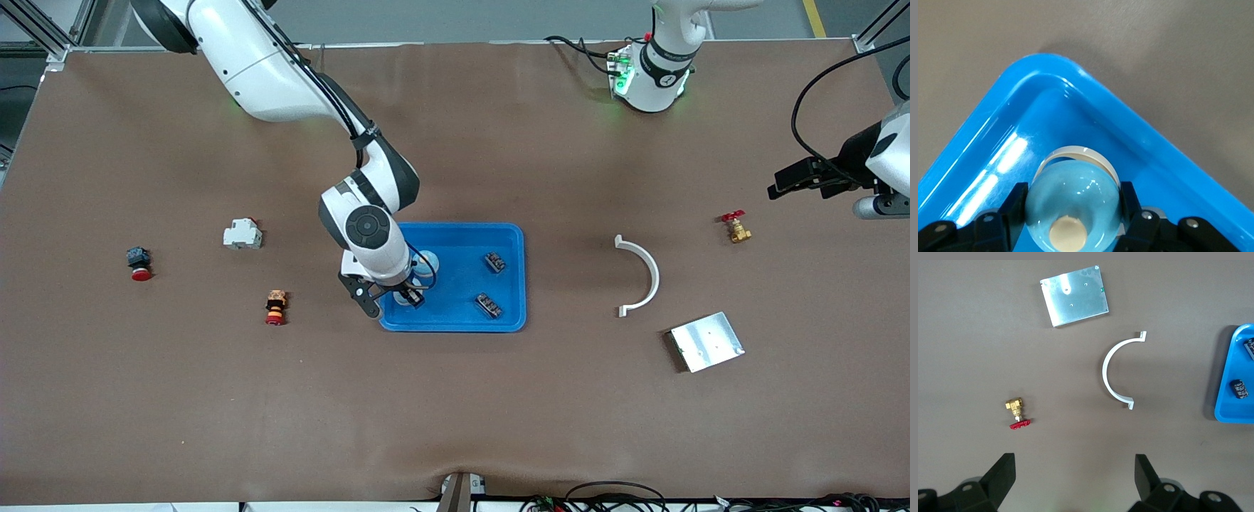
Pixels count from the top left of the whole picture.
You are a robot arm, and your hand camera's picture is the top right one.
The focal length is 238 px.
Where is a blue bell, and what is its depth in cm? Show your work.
Position in the image: (1072, 196)
Edge pixels: (1026, 198), (1120, 198)
Span in pixels = 1120 − 1026 = 94 px
Actual span ≈ 5.3 cm
Distance = focal length × actual span / span in pixels = 238 × 5.3 / 94 = 13.4 cm
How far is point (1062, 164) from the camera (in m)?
0.139
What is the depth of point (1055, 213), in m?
0.123
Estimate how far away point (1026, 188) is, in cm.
15.0
